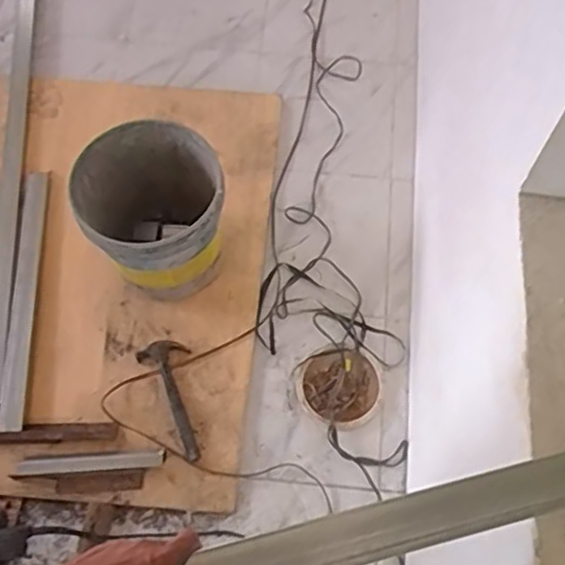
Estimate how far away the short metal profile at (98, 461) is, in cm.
136.8
